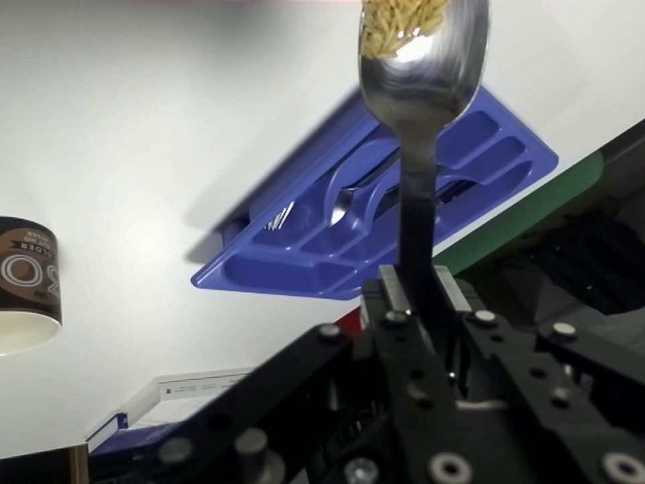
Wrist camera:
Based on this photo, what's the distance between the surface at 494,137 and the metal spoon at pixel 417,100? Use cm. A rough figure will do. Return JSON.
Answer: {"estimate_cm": 30}
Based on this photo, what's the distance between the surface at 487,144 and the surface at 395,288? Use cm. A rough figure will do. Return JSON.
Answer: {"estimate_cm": 33}
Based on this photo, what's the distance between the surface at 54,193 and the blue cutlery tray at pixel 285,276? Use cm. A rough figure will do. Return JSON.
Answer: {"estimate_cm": 28}
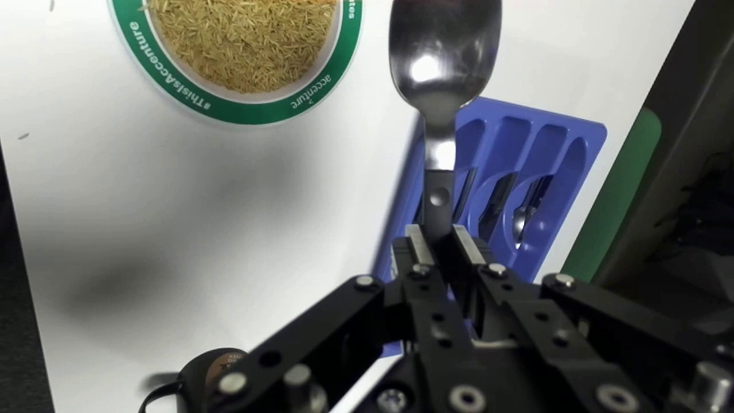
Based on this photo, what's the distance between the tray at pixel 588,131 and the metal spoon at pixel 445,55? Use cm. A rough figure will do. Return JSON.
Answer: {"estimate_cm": 42}
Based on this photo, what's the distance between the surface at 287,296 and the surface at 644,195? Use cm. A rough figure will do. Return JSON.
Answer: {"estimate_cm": 143}
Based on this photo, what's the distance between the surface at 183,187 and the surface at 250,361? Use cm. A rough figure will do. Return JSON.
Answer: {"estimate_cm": 29}
